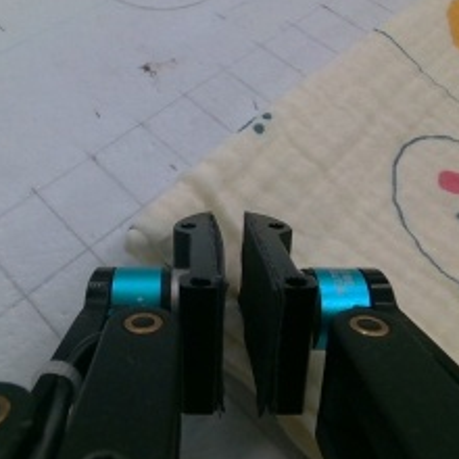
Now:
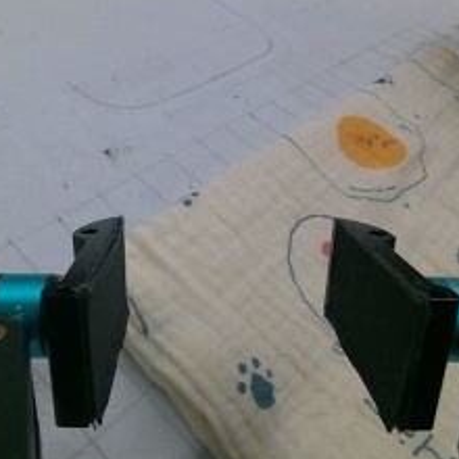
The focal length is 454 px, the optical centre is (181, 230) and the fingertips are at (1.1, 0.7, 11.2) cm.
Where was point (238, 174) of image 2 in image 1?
[321, 86]
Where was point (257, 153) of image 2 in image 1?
[342, 56]
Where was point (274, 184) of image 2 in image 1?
[368, 97]
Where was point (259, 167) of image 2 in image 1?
[348, 76]
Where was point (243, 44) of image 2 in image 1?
out of view
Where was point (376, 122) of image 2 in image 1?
out of view
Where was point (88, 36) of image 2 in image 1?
out of view
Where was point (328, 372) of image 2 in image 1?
out of view
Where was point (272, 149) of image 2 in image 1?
[362, 49]
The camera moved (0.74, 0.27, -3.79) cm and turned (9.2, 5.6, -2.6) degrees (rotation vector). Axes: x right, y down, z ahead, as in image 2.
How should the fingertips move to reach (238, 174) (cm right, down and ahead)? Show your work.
In image 1: (321, 86)
Lens distortion: small
Corrected for the turn = (321, 86) rotated by (-9.2, -5.6, 2.6) degrees = (274, 171)
Parallax in x = 274 - 238 = 36 px
Pixels from centre = 274 - 181 = 93 px
Depth = (focal length * move right - pixels from centre * move ahead) / parallax = (454 * 0.74 - 93 * (-3.79)) / 36 = (335.96 - (-352.47)) / 36 = 688.43 / 36 = 19.1 cm
Right of the camera = (x - centre x) * depth / focal length = (238 - 181) * 19.1 / 454 = 2.4 cm
Down from the camera = (y - centre y) * depth / focal length = (174 - 230) * 19.1 / 454 = -2.4 cm
From the fingertips = (right, down, depth) - fingertips = (2.4, -2.4, 19.1) - (1.1, 0.7, 11.2) = (1.3, -3.1, 7.9) cm
Would the fingertips close on that exact spot? no
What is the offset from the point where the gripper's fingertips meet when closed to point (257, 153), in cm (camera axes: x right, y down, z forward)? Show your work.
In image 1: (342, 56)
Lens distortion: small
Corrected for the turn = (342, 56) rotated by (-9.2, -5.6, 2.6) degrees = (293, 145)
Parallax in x = 293 - 257 = 36 px
Pixels from centre = 293 - 181 = 112 px
Depth = (focal length * move right - pixels from centre * move ahead) / parallax = (454 * 0.74 - 112 * (-3.79)) / 36 = (335.96 - (-424.48)) / 36 = 760.44 / 36 = 21.1 cm
Right of the camera = (x - centre x) * depth / focal length = (257 - 181) * 21.1 / 454 = 3.5 cm
Down from the camera = (y - centre y) * depth / focal length = (153 - 230) * 21.1 / 454 = -3.6 cm
From the fingertips = (right, down, depth) - fingertips = (3.5, -3.6, 21.1) - (1.1, 0.7, 11.2) = (2.4, -4.3, 9.9) cm
Would the fingertips close on that exact spot? no
